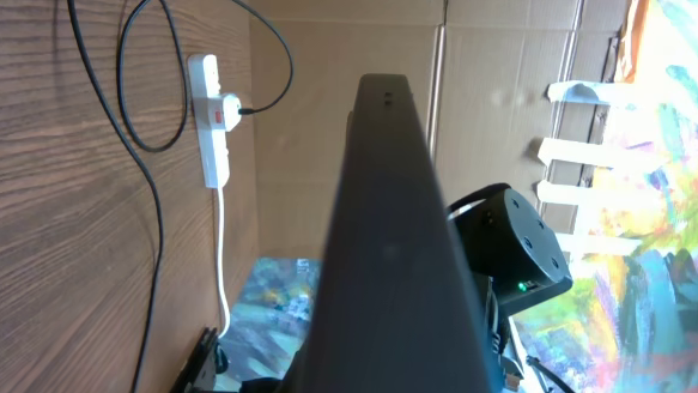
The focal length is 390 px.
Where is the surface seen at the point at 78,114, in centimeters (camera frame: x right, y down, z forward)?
(-23.0, -7.0, 32.7)

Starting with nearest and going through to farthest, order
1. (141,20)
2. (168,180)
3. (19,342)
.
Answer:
(19,342) → (141,20) → (168,180)

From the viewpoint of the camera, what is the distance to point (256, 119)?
95.7 centimetres

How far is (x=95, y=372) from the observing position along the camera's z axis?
35.9cm

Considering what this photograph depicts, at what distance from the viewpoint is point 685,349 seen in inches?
46.23

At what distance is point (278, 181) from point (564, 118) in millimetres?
731

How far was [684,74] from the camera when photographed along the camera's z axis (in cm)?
91.7

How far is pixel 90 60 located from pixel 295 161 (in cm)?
65.6

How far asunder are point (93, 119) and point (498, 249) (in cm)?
35.4

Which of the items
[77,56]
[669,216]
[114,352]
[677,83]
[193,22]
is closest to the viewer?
[77,56]

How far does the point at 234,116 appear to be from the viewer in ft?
1.937

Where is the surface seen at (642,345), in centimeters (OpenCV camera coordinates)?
(89.2, 45.3, 117.1)

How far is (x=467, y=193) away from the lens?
1.012m

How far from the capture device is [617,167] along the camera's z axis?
3.247 feet

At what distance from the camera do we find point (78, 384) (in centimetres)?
33.5

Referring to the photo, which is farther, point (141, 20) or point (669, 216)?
point (669, 216)

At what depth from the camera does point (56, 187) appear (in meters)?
0.305

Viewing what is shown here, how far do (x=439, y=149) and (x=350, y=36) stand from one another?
347mm

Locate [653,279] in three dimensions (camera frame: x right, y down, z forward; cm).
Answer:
(86.8, 23.8, 109.9)

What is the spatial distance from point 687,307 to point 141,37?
1494 millimetres

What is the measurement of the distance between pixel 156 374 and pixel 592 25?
109.3 centimetres

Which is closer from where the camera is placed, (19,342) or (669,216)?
(19,342)
